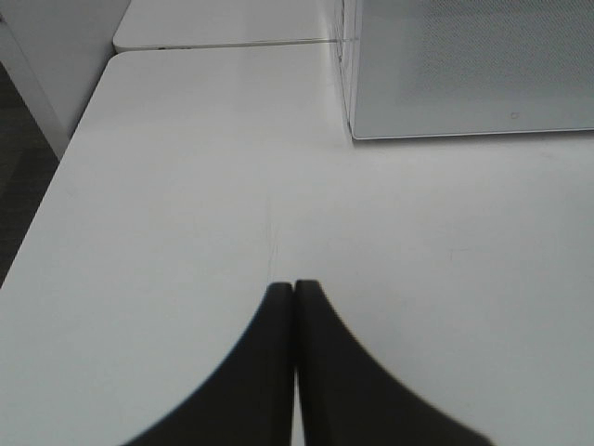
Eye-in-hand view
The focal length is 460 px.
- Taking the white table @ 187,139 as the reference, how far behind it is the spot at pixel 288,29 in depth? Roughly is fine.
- 17 cm, approximately.
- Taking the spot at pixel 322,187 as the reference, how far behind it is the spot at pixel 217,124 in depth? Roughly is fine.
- 8 cm, approximately.
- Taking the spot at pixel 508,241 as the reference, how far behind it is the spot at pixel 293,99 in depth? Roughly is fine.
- 17 cm, approximately.
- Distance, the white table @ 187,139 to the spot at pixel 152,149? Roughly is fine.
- Somewhere around 4 cm.
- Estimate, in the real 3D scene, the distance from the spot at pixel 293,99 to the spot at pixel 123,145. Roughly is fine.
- roughly 22 cm
